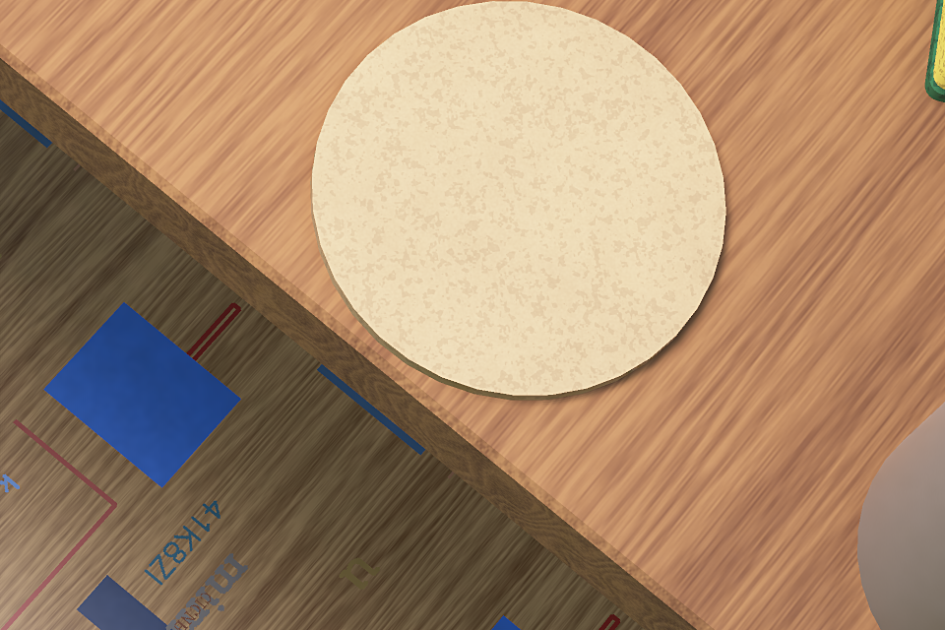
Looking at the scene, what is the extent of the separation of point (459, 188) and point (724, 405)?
0.257 feet

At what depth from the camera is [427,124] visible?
0.68m

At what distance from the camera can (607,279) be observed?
0.67 m

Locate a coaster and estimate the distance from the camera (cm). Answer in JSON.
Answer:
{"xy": [517, 200], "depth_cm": 67.4}

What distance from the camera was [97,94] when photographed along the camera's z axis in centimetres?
67.1

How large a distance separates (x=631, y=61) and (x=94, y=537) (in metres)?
0.73

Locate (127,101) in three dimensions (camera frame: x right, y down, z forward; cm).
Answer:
(-7.9, -4.9, 67.2)

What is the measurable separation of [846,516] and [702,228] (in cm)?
7.4

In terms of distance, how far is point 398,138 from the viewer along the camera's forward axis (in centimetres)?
67.4

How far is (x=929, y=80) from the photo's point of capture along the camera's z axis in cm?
69.7

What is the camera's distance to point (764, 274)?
682mm

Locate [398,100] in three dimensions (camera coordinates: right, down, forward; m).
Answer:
(-0.017, -0.049, 0.677)

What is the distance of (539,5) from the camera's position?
690mm

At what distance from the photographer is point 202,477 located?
4.554 ft

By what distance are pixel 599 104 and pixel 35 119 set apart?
0.434 ft
